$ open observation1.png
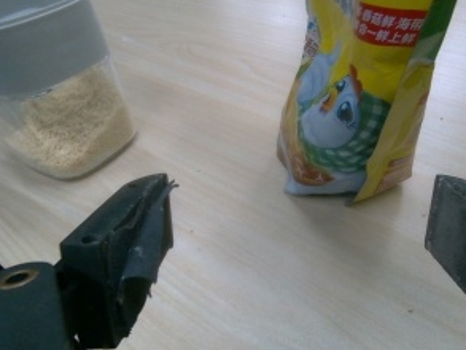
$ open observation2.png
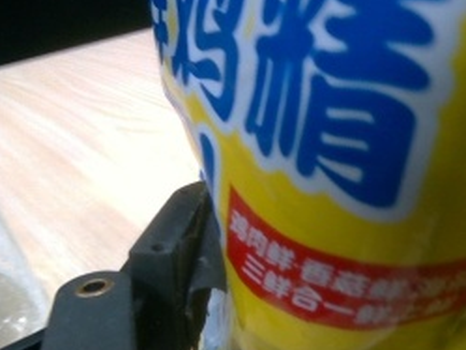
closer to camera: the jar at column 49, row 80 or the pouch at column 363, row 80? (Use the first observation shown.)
The pouch.
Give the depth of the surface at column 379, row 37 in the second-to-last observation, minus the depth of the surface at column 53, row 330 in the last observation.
2.0 inches.
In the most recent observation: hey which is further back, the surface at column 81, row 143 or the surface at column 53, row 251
The surface at column 81, row 143.
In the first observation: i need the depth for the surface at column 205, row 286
About 7.0 inches.
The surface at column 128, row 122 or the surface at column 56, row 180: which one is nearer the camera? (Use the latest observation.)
The surface at column 56, row 180.
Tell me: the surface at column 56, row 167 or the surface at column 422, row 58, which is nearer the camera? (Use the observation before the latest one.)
The surface at column 422, row 58.
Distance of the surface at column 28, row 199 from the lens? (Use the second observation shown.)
About 11.5 inches.
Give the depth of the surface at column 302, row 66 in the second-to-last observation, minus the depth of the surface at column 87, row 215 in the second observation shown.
-3.0 inches.
